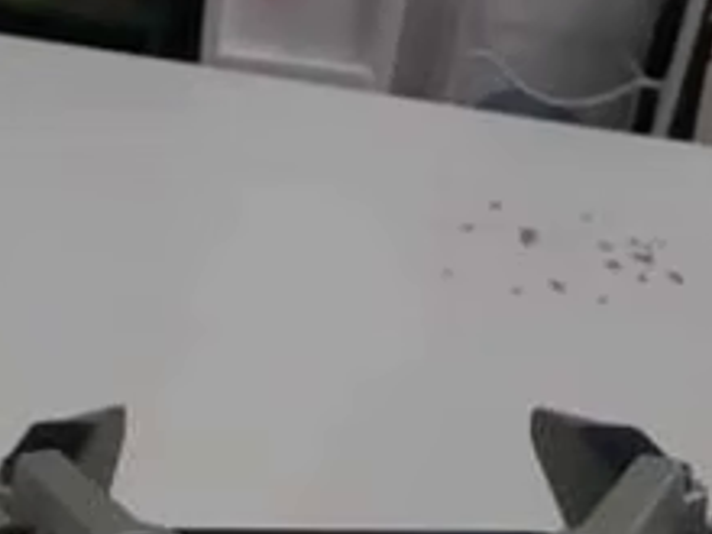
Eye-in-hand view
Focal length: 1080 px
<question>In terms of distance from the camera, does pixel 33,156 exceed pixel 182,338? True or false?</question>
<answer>true</answer>
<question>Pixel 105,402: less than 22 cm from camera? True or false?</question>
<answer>false</answer>
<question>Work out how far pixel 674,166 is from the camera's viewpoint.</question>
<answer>~62.2 cm</answer>
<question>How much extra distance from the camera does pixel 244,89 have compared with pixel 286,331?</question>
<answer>~19.5 cm</answer>
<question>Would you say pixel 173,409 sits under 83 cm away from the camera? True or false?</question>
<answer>true</answer>
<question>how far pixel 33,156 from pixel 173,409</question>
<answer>~19.7 cm</answer>
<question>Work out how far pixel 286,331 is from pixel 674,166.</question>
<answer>~29.7 cm</answer>
